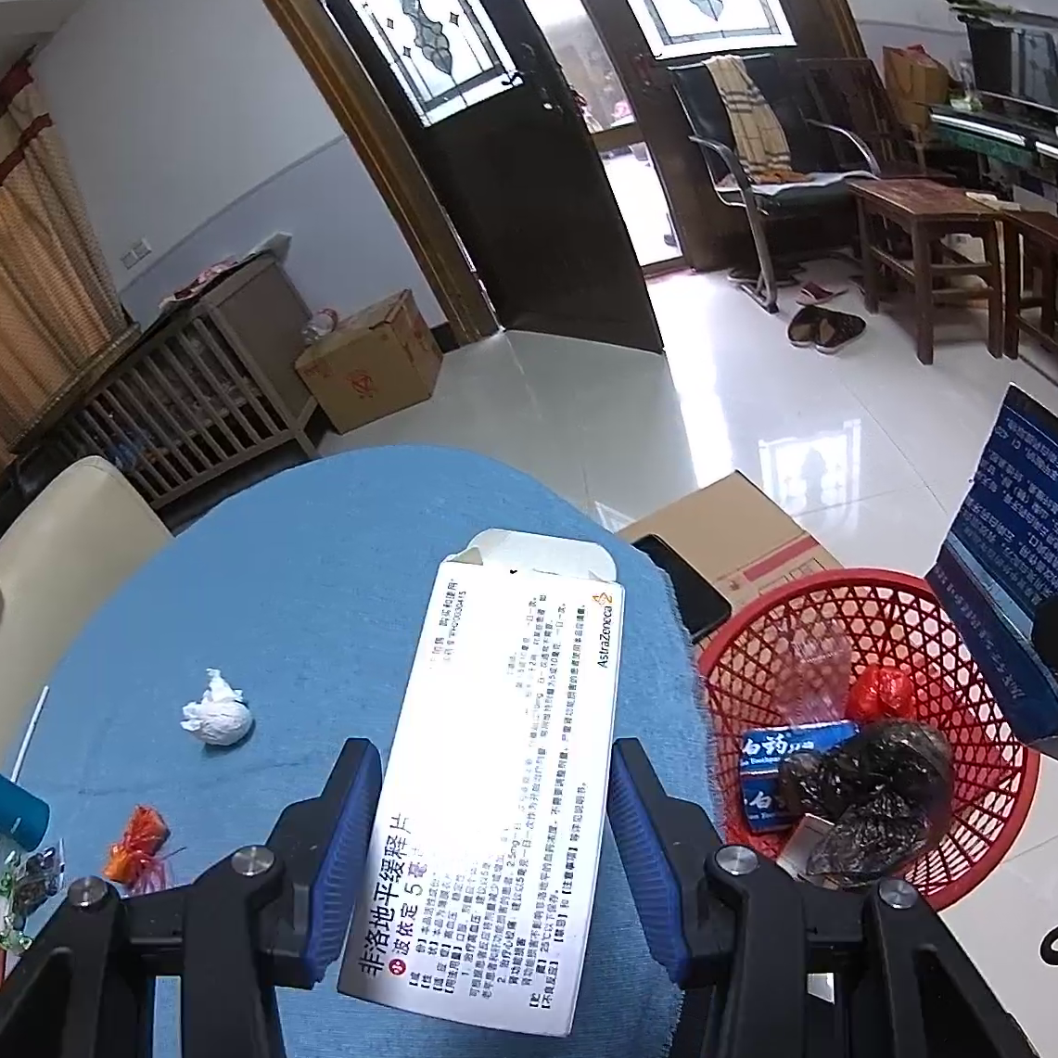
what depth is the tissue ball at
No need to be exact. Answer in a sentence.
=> The depth of the tissue ball is 0.38 m.
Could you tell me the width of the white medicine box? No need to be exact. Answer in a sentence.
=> To fit around the white medicine box, the fingers should spread 0.04 m.
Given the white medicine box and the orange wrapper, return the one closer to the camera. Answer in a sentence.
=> Comparing the white medicine box and the orange wrapper, the smaller distance from the camera belongs to the white medicine box.
